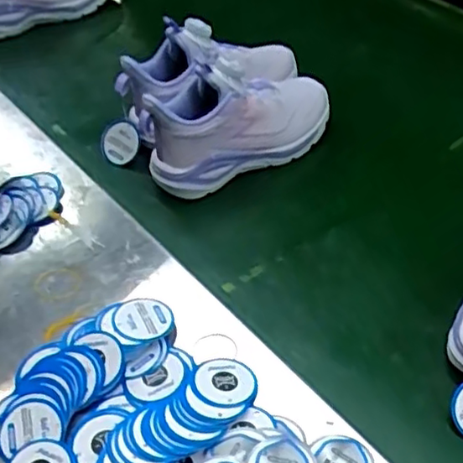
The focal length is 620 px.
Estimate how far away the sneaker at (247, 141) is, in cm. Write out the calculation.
Opposite edges: (149, 161), (327, 90)
Real size across the view ≈ 20.0 cm
Apparent size = √((327 − 149)² + (161 − 90)²) = 192 px
Depth = focal length × real size ÷ apparent size = 620 × 20.0 ÷ 192 = 64.6 cm
